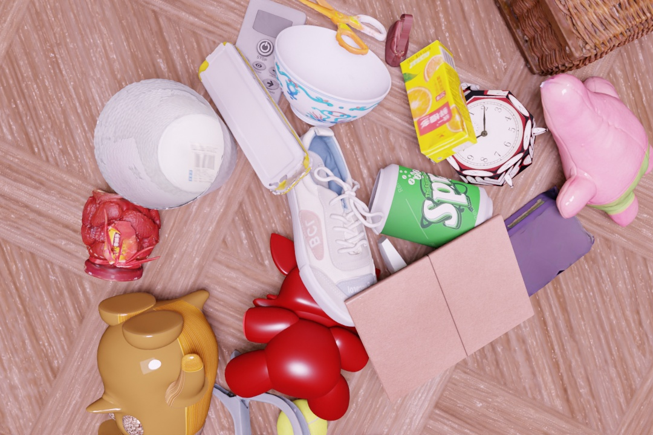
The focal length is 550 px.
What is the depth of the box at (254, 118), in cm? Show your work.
Edges: (213, 51), (294, 185)
Physical span ≈ 18.4 cm
Span in pixels = √((294 − 213)² + (185 − 51)²) = 157 px
Depth = focal length × physical span ÷ span in pixels = 550 × 18.4 ÷ 157 = 64.5 cm
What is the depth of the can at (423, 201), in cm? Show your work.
Edges: (374, 185), (491, 216)
Physical span ≈ 15.0 cm
Span in pixels = √((491 − 374)² + (216 − 185)²) = 121 px
Depth = focal length × physical span ÷ span in pixels = 550 × 15.0 ÷ 121 = 68.2 cm
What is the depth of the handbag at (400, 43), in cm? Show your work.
Edges: (403, 13), (393, 67)
Physical span ≈ 6.4 cm
Span in pixels = √((403 − 393)² + (67 − 13)²) = 55 px
Depth = focal length × physical span ÷ span in pixels = 550 × 6.4 ÷ 55 = 64.0 cm
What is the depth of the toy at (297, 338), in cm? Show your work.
Edges: (290, 240), (237, 395)
Physical span ≈ 20.0 cm
Span in pixels = √((290 − 237)² + (395 − 240)²) = 164 px
Depth = focal length × physical span ÷ span in pixels = 550 × 20.0 ÷ 164 = 67.1 cm
